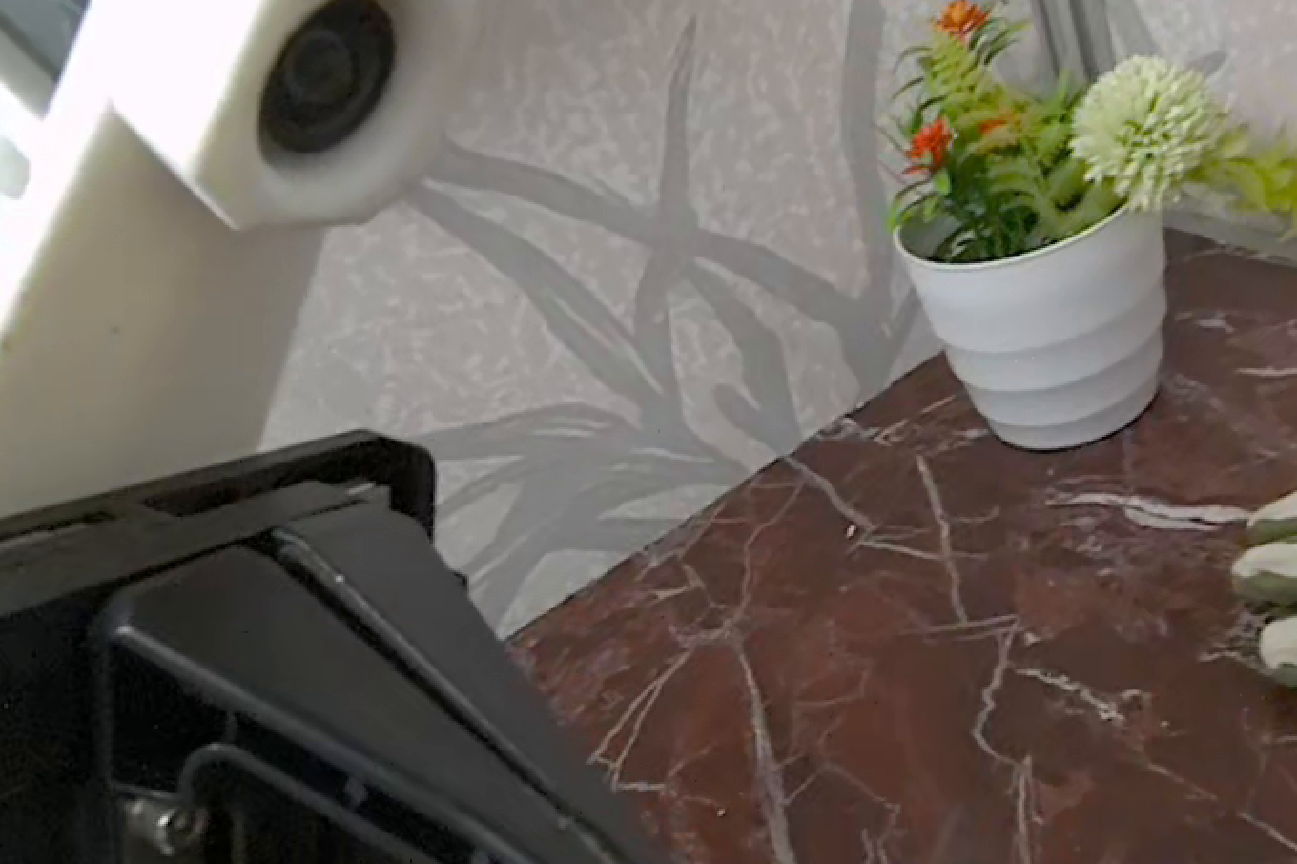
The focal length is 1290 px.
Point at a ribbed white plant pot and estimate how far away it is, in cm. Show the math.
Pixel: (1057, 319)
Endpoints: (944, 350), (1164, 317)
Apparent size = sqrt((1164 - 944)^2 + (350 - 317)^2) = 222 px
Physical size ≈ 10.8 cm
Depth = focal length * physical size / apparent size = 1290 * 10.8 / 222 = 62.8 cm
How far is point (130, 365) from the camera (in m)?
0.154
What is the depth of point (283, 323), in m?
0.170
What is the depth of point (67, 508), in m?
0.158
